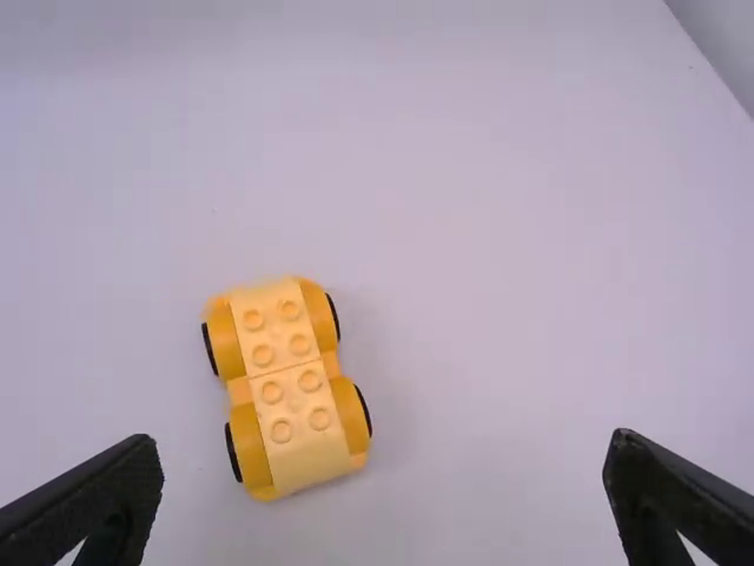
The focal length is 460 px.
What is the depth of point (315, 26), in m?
0.329
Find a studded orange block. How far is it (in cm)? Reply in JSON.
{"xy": [299, 427], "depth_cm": 18.5}
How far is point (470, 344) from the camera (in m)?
0.254
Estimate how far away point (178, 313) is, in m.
0.232
